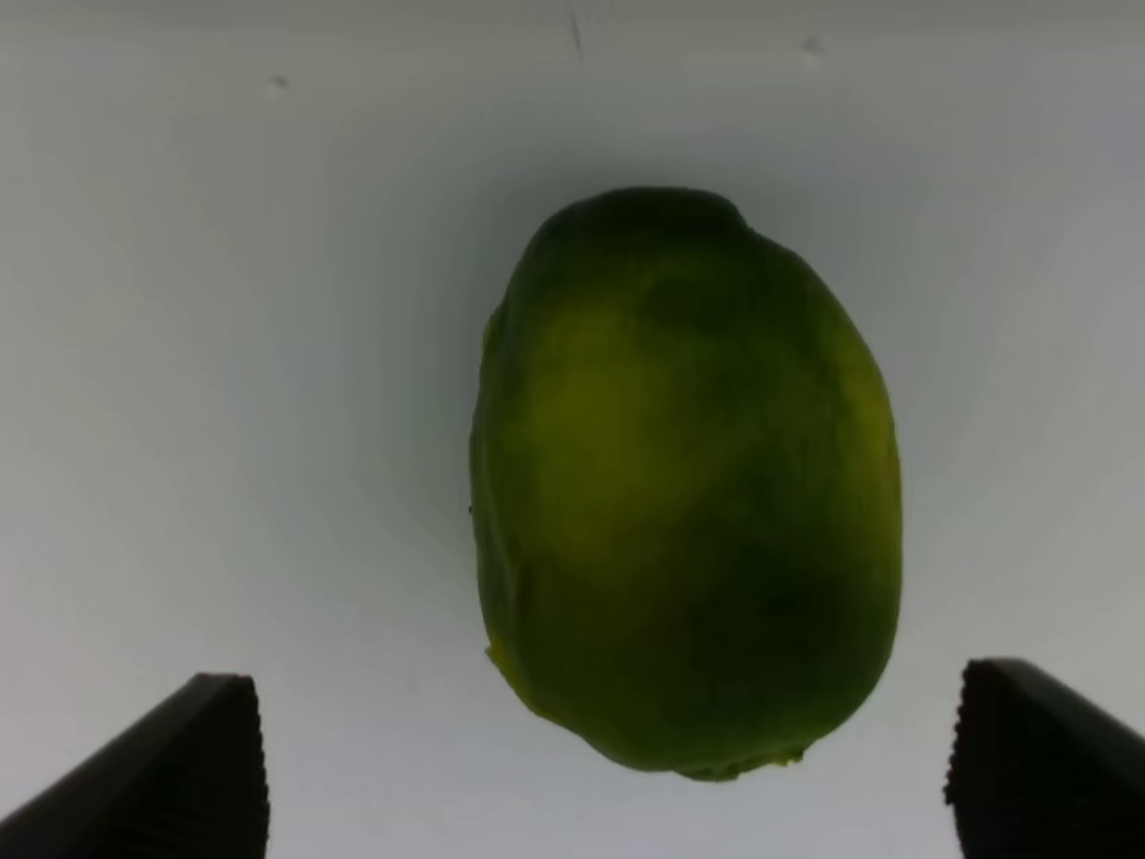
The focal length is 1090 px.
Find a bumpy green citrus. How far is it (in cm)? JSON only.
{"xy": [689, 485], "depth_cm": 11.8}
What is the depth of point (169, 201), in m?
0.17
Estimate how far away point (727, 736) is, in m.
0.13
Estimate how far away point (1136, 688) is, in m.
0.19
